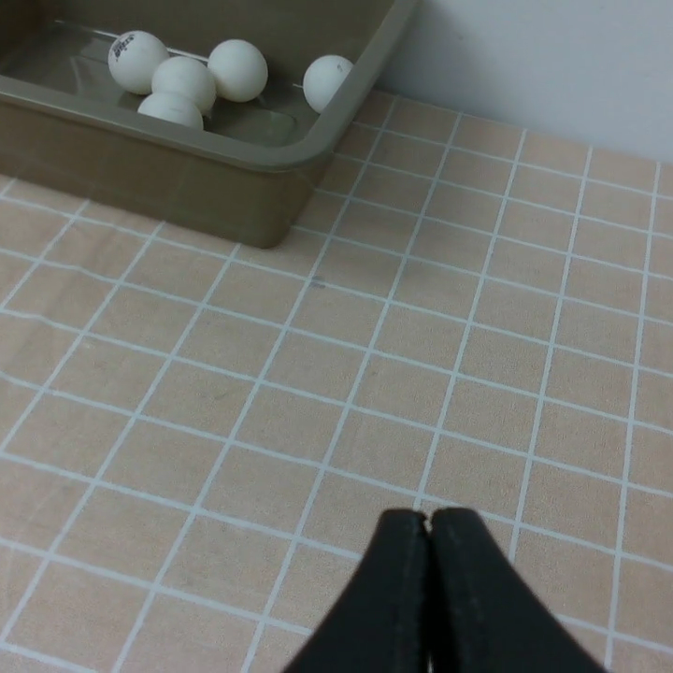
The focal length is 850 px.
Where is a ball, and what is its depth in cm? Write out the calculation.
Position in the image: (235, 62)
Edges: (214, 79), (265, 60)
Apparent span = √((265 - 214)² + (79 - 60)²) = 54 px
Real span ≈ 3.6 cm
Distance from the camera = focal length · real span / apparent span = 850 · 3.6 / 54 = 56.7 cm
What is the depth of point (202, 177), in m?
0.445
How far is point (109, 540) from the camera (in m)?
0.369
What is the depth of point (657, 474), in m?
0.423
